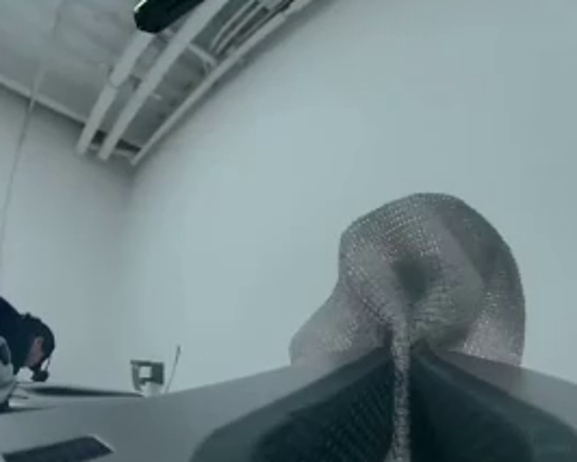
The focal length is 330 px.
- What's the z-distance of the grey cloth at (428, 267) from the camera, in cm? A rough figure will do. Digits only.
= 11
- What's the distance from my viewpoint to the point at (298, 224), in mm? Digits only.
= 1039
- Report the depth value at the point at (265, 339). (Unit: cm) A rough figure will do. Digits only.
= 105
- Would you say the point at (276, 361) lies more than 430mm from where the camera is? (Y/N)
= Y
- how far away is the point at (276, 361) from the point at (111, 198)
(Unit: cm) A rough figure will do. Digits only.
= 256
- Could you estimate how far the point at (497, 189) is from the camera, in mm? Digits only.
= 557
